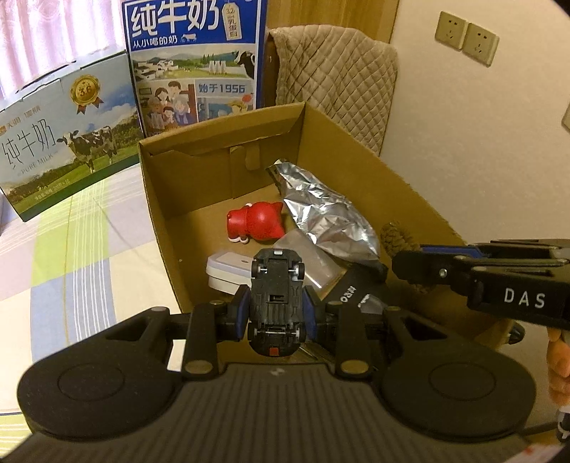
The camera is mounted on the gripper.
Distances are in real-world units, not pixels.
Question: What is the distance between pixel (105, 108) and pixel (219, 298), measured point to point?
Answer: 12.6 inches

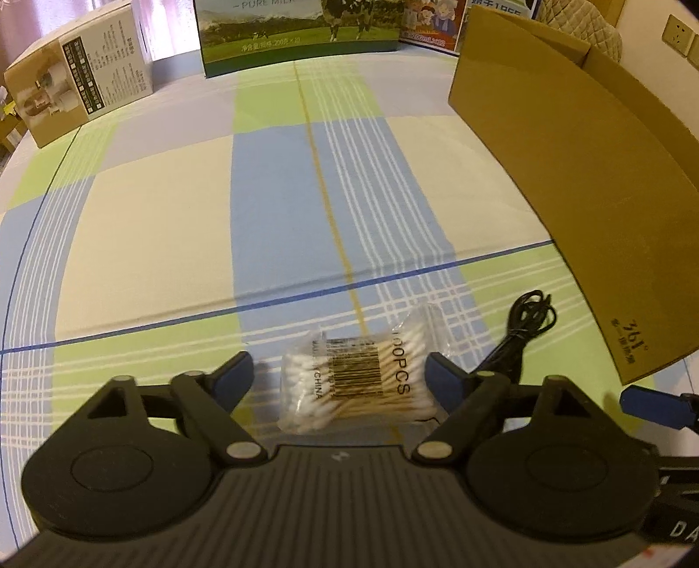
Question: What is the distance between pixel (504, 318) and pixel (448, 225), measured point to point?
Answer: 3.1 inches

